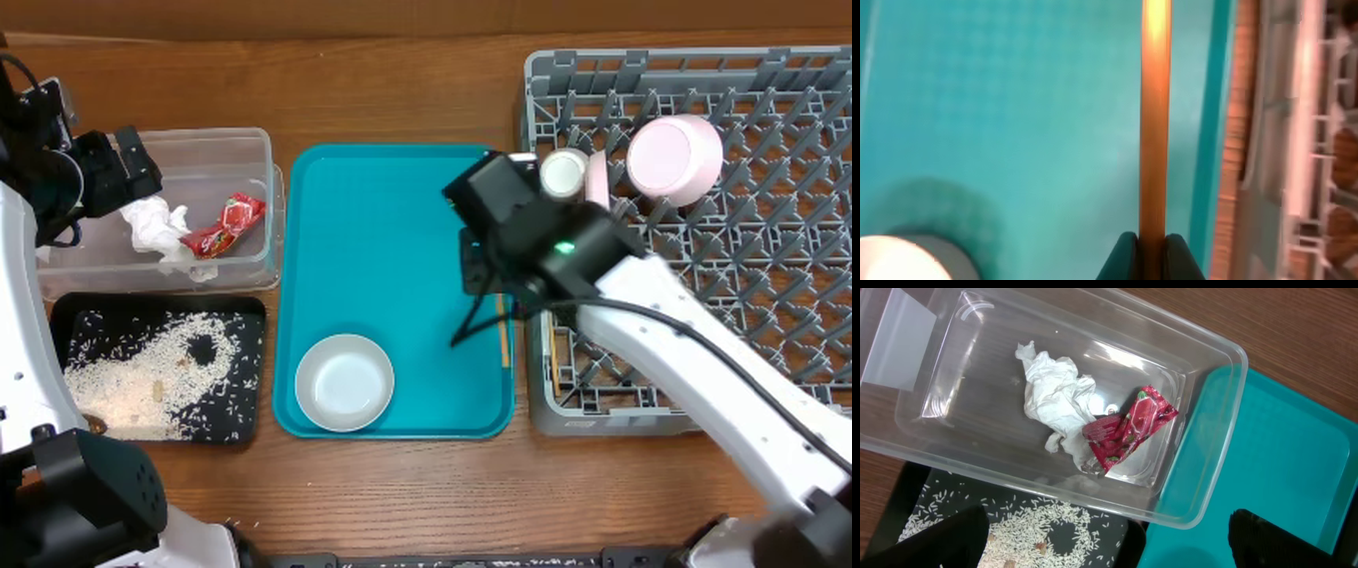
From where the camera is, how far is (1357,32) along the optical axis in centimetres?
22.8

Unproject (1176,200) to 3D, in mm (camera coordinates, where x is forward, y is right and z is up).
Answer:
(270, 49, -44)

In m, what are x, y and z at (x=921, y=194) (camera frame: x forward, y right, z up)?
(0.308, -0.145, -0.042)

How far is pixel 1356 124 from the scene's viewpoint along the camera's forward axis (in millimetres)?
227

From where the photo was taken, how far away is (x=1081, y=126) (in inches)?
11.21

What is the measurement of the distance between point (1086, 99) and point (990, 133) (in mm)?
79

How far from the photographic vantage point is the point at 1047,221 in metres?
0.29

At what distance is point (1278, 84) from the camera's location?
200mm

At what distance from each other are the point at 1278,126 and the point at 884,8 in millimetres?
315

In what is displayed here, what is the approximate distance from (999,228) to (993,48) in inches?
5.44

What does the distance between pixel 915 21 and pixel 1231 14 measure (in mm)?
248

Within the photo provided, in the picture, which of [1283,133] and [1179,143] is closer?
[1283,133]

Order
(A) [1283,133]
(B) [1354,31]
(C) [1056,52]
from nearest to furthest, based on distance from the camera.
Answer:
(A) [1283,133]
(B) [1354,31]
(C) [1056,52]

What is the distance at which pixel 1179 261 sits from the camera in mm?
77

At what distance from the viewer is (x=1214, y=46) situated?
26.2cm

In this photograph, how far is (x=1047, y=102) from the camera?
0.951 ft

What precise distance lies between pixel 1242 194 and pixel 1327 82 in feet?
0.32

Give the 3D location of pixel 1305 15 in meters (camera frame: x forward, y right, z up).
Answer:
(0.161, 0.092, 0.058)

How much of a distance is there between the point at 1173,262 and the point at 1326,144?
0.21 m

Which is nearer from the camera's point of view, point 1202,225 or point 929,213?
point 1202,225

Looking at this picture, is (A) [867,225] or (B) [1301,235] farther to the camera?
(A) [867,225]

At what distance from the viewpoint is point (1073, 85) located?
0.29 meters

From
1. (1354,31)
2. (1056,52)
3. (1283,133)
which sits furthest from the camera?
(1056,52)
